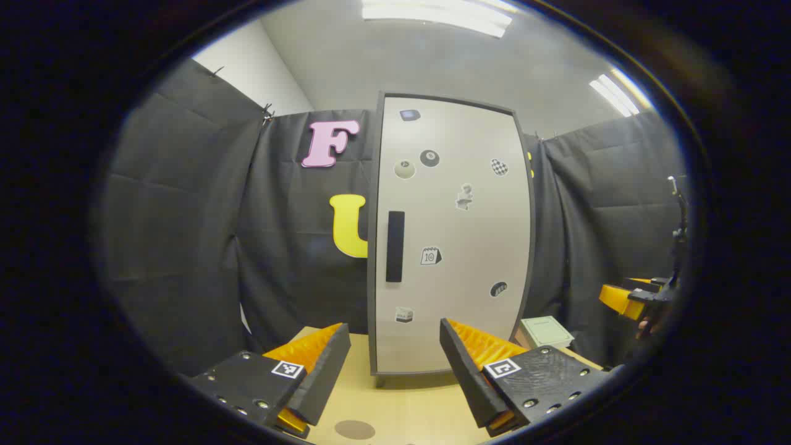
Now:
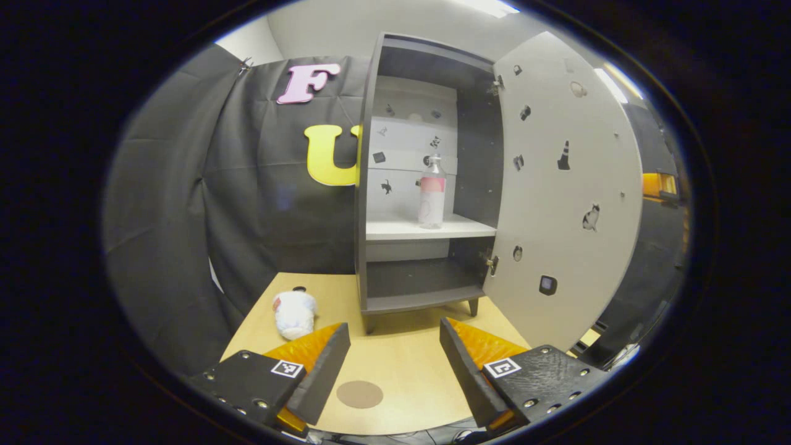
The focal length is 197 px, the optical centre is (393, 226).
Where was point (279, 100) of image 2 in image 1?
[303, 162]
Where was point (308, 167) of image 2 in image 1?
[334, 238]
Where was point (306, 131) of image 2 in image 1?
[331, 200]
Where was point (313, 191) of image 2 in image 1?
[339, 260]
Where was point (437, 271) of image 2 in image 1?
hidden
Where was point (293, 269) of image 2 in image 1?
[318, 325]
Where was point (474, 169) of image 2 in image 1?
hidden
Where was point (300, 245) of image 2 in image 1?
[326, 305]
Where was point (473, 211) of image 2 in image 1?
hidden
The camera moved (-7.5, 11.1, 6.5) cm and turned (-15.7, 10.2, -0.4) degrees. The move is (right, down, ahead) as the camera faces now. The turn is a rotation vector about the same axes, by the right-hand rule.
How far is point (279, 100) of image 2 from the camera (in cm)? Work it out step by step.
Match in image 1: (303, 162)
Lens distortion: too large to triangulate
Estimated depth ~ 68.9 cm
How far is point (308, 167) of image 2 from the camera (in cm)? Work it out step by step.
Match in image 1: (334, 238)
Lens distortion: too large to triangulate
Estimated depth ~ 79.1 cm
